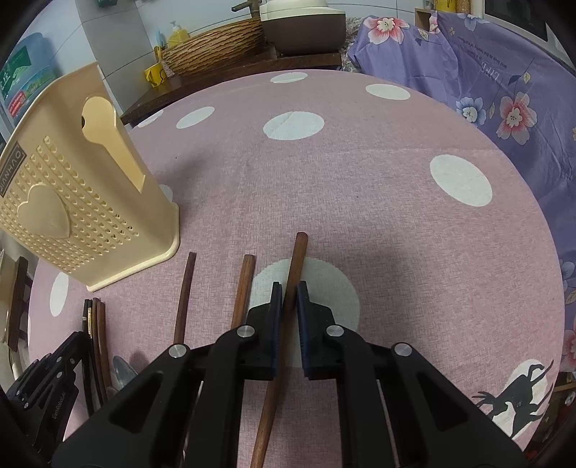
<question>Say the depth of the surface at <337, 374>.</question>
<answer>6.5 cm</answer>
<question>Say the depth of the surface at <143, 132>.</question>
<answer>34.8 cm</answer>
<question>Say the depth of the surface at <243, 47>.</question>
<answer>50.3 cm</answer>
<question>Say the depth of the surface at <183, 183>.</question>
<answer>21.3 cm</answer>
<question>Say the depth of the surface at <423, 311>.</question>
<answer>11.0 cm</answer>
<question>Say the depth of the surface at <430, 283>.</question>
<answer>11.8 cm</answer>
